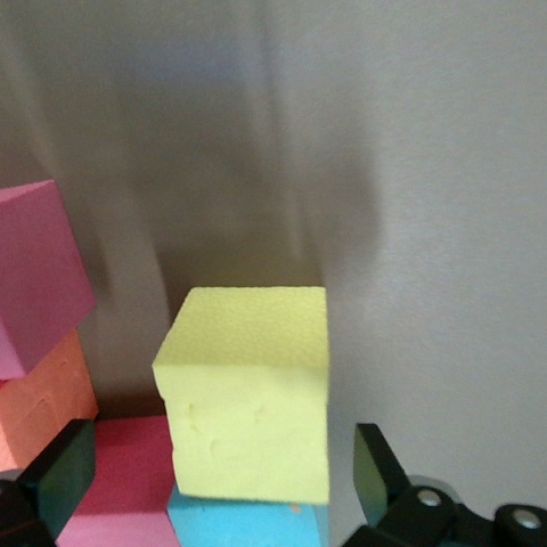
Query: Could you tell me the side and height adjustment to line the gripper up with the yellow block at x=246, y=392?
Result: Move 8 mm to the right and 26 mm up to align with the yellow block at x=246, y=392.
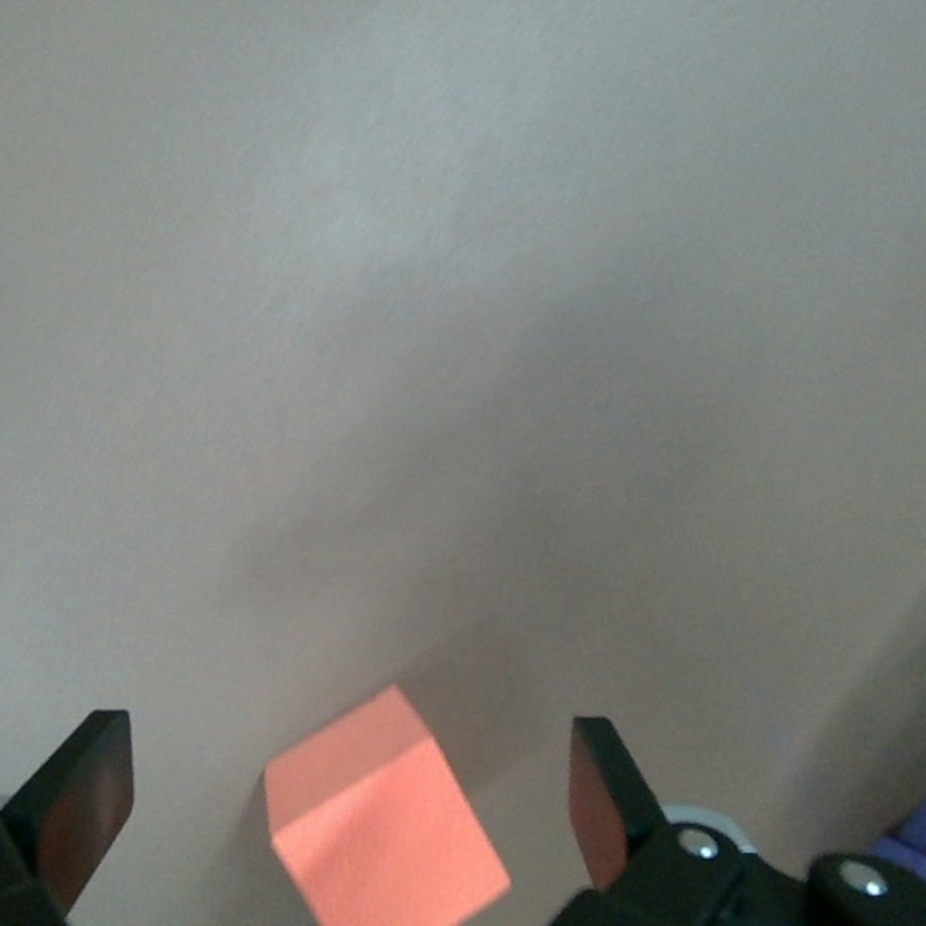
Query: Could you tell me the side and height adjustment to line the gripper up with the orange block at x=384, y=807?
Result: Move 5 mm to the right and 52 mm down to align with the orange block at x=384, y=807.
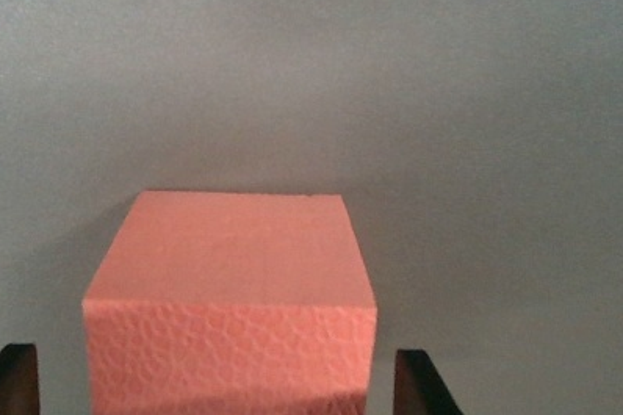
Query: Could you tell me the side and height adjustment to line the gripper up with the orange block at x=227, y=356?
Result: Move 5 mm to the right and 23 mm up to align with the orange block at x=227, y=356.
